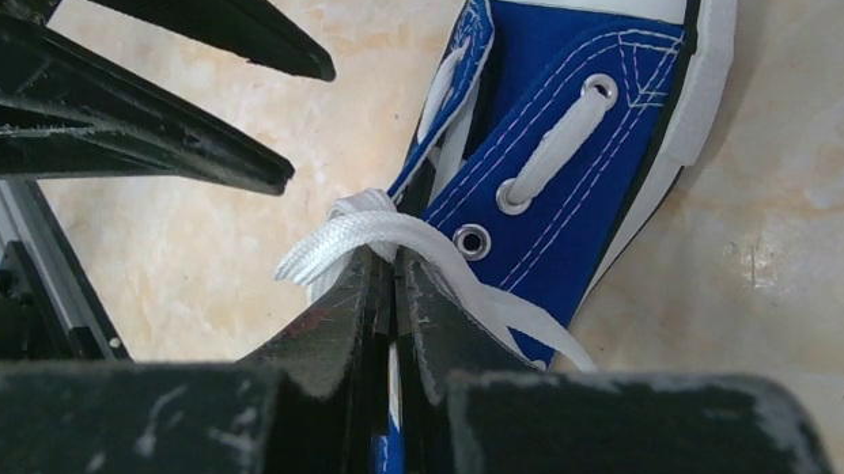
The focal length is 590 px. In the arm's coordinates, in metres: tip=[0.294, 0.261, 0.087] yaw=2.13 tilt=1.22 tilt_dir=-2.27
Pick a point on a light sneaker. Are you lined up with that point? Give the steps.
Light sneaker: at (634, 98)
Spot straight below the gripper: (392, 250)
Error right in the image: about 0.053 m
Error up in the image: about 0.036 m
Image right, in the arm's axes = (cos(yaw), sin(yaw)) = (cos(2.13), sin(2.13)) = (-0.531, 0.848)
Image up, in the arm's axes = (-sin(yaw), cos(yaw)) = (-0.848, -0.531)
Move = error right * image right + error up * image up = 0.053 * (-0.531, 0.848) + 0.036 * (-0.848, -0.531) = (-0.059, 0.026) m
New position = tip + move = (0.294, 0.261) + (-0.059, 0.026) = (0.235, 0.287) m
Distance to move = sqrt((-0.059)^2 + 0.026^2) = 0.064 m
Lined up (within 0.02 m)? 0.064 >= 0.02, so no
